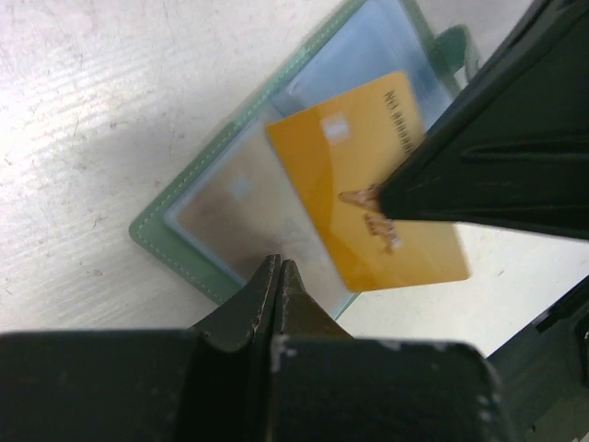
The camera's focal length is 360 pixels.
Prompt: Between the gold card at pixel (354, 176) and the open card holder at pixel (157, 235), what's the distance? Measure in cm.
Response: I'd say 7.9 cm.

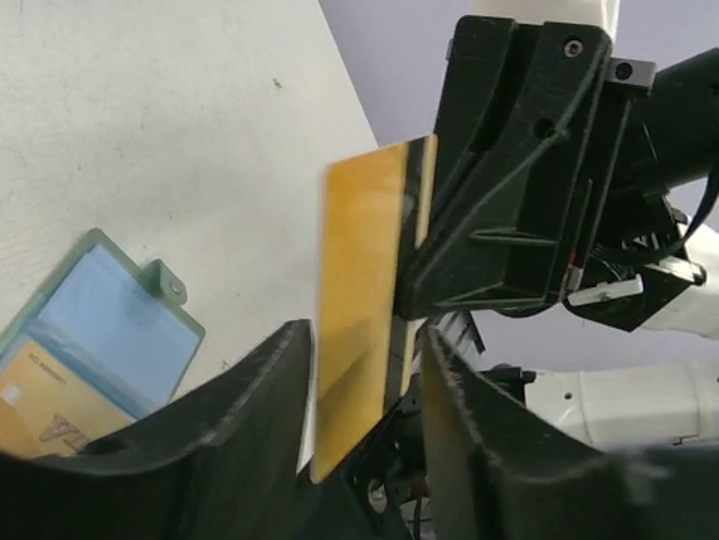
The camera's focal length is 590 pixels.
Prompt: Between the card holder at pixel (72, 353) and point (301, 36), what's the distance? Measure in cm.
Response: I'd say 48.1 cm.

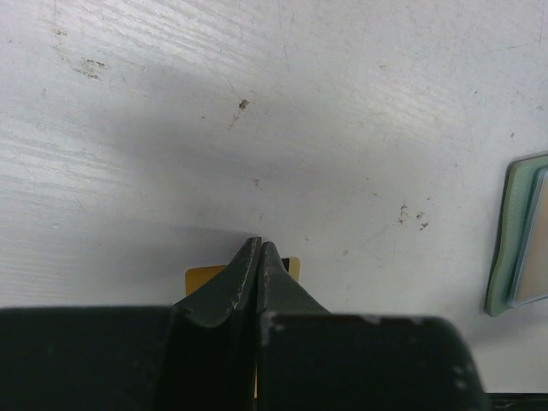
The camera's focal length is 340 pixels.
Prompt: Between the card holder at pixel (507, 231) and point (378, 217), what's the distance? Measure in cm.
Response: I'd say 8.5 cm.

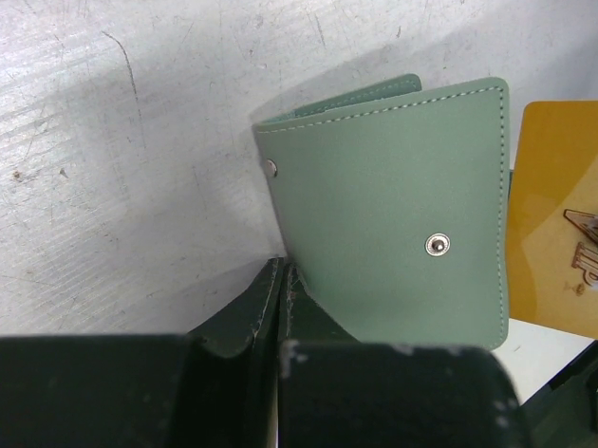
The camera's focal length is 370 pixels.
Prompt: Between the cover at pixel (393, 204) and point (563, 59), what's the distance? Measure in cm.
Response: I'd say 15.2 cm.

